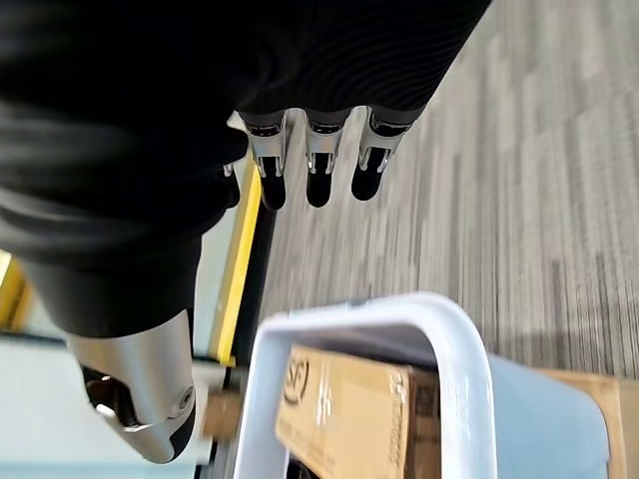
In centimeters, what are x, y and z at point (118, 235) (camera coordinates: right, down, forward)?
(-3.3, -0.4, 5.7)

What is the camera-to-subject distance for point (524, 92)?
1.990ft

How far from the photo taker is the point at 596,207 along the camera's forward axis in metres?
0.466

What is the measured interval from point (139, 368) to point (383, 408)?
0.241m

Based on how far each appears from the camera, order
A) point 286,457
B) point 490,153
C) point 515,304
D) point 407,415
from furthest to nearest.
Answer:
point 490,153
point 515,304
point 286,457
point 407,415

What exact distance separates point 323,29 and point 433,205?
0.745 m

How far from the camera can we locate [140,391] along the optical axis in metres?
0.081

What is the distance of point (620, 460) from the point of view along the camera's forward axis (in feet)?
0.946

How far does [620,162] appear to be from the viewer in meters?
0.450

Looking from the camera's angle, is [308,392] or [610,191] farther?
[610,191]

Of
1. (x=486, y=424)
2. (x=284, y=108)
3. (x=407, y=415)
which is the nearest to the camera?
(x=284, y=108)

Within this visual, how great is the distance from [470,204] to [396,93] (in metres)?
0.656

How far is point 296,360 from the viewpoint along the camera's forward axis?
0.414 meters

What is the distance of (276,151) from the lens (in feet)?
0.522

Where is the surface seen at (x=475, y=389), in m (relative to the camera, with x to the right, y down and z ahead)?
(0.097, 0.076, 0.179)

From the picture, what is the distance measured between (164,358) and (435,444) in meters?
0.250

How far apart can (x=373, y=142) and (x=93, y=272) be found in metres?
0.124

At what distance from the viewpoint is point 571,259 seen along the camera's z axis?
1.577ft

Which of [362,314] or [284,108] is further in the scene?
[362,314]

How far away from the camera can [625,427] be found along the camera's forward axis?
300mm

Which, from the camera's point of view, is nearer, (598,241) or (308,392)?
(308,392)

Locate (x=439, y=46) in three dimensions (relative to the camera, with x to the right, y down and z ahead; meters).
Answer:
(0.032, -0.049, 0.074)

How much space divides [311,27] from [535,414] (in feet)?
1.028
